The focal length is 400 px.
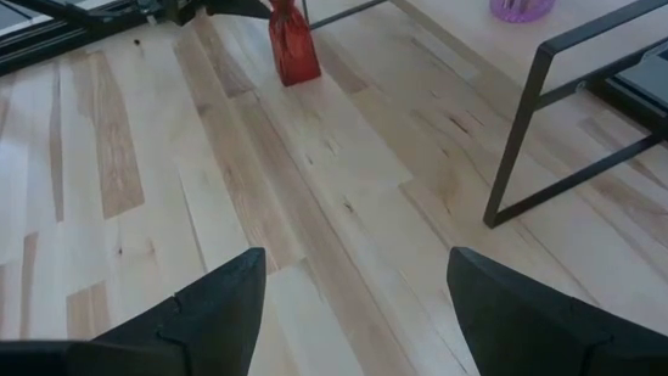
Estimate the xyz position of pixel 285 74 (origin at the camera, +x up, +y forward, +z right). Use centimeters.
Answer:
(14.2, 49.8, -6.2)

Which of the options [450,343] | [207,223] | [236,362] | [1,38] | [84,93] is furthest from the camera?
[1,38]

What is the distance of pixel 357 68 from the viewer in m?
0.52

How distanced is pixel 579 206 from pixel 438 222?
124mm

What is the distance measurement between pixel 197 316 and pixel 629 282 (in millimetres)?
357

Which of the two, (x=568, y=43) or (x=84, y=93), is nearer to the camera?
(x=568, y=43)

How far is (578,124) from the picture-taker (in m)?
0.41

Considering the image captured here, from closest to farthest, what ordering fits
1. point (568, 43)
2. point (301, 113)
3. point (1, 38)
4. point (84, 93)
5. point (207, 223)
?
point (568, 43)
point (207, 223)
point (301, 113)
point (84, 93)
point (1, 38)

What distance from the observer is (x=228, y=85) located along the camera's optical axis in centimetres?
53.2

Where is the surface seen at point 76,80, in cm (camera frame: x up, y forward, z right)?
(16.5, 59.1, -39.6)

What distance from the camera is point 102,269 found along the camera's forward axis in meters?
0.38

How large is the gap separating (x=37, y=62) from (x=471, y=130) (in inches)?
27.37

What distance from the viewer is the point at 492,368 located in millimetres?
85

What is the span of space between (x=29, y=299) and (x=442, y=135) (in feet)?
1.46

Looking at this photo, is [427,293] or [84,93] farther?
[84,93]

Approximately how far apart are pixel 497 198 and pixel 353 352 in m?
0.17

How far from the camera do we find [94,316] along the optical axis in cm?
34.6

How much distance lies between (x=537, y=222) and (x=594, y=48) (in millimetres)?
157

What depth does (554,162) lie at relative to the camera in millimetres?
390

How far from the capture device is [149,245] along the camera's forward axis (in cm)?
38.8

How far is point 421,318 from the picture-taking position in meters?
0.31

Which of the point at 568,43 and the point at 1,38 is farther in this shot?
the point at 1,38

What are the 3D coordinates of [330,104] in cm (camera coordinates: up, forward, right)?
(10.2, 48.3, -0.5)
